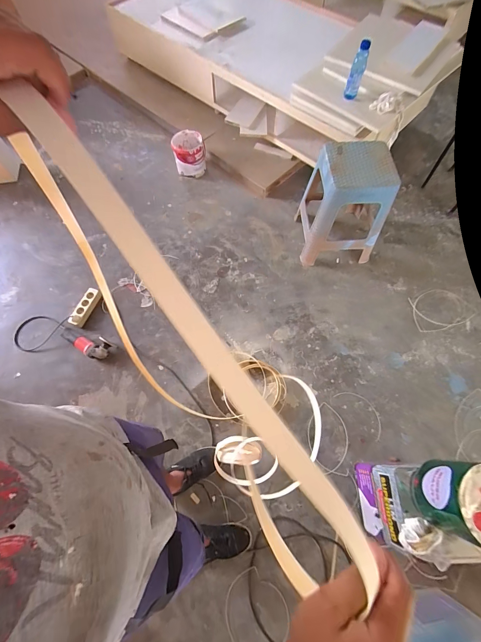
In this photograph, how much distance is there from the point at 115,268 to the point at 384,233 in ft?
5.083

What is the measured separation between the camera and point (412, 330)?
4.796ft

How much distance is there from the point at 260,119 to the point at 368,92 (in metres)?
0.615

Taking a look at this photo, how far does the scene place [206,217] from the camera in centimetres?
172.2

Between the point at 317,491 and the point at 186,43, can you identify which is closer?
the point at 317,491

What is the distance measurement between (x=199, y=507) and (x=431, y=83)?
243.4cm

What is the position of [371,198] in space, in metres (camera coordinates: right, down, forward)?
(0.564, -0.527, 1.268)

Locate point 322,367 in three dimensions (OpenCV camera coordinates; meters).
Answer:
(0.376, 0.212, 1.355)

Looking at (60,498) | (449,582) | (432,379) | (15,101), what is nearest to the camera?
(15,101)

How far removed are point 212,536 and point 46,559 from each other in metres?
1.026

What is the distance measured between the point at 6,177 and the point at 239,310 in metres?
1.659

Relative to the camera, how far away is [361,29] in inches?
67.55

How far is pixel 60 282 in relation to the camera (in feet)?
5.079

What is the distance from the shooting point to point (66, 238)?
170.1 centimetres

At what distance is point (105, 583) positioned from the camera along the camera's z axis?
0.252 meters

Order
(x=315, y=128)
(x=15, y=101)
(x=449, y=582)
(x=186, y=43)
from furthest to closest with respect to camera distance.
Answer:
(x=186, y=43) → (x=315, y=128) → (x=449, y=582) → (x=15, y=101)

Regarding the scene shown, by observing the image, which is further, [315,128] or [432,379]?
[315,128]

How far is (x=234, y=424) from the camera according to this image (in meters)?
1.254

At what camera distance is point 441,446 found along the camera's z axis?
4.039 ft

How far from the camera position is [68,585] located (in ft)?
0.732

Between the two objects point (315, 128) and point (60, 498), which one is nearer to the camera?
point (60, 498)

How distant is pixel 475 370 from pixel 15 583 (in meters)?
1.715

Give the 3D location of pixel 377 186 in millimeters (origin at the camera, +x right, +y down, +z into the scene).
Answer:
(567, -556, 1215)
